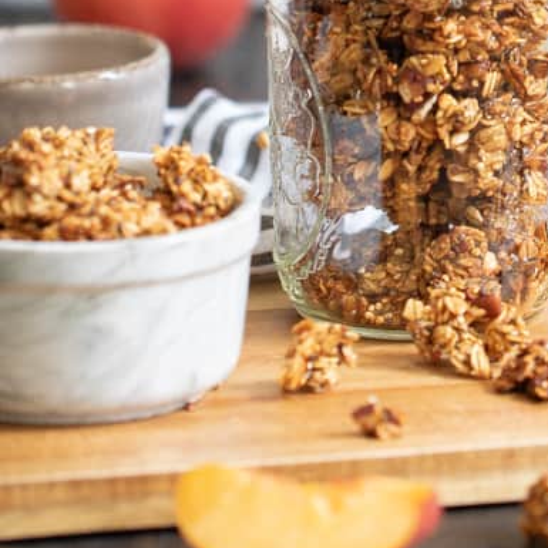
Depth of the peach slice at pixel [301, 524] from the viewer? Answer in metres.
0.609m from the camera.

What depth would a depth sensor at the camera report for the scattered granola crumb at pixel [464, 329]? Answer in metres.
Around 0.695m.

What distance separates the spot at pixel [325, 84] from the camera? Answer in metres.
The depth is 0.710m.

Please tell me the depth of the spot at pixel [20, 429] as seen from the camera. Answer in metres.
Close to 0.660m.

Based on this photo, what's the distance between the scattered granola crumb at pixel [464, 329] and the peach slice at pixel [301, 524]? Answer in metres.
Straight line: 0.098m.

